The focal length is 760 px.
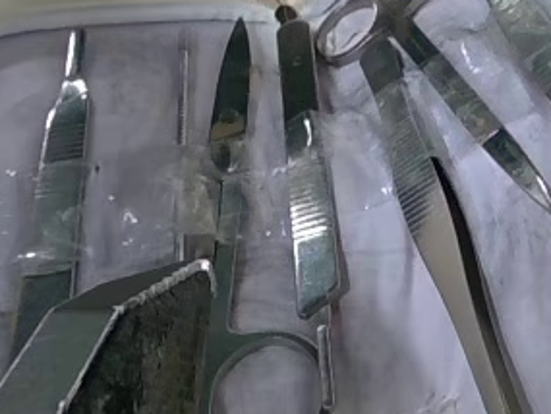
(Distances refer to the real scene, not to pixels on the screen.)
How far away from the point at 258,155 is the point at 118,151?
3.1 centimetres

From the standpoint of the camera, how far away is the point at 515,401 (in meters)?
0.115

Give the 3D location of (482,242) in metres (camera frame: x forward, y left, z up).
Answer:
(0.135, -0.038, -0.007)

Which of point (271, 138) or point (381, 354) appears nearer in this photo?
point (381, 354)

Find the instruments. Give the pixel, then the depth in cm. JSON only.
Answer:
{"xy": [412, 159], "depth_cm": 15.2}

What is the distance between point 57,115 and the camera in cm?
18.5

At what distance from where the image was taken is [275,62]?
0.188 metres

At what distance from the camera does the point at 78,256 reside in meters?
0.150

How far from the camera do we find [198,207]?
0.504 ft

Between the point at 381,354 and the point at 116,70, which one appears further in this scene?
the point at 116,70

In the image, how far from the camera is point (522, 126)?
145 mm

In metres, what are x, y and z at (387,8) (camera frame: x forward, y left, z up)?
(0.193, -0.029, 0.051)

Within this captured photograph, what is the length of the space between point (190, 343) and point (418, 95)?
0.305 feet

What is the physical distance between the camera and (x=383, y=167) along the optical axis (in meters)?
0.153

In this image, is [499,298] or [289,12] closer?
[499,298]

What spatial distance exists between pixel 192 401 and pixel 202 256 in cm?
5.4

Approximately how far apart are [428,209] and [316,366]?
0.038 m

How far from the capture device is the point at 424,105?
6.37 inches
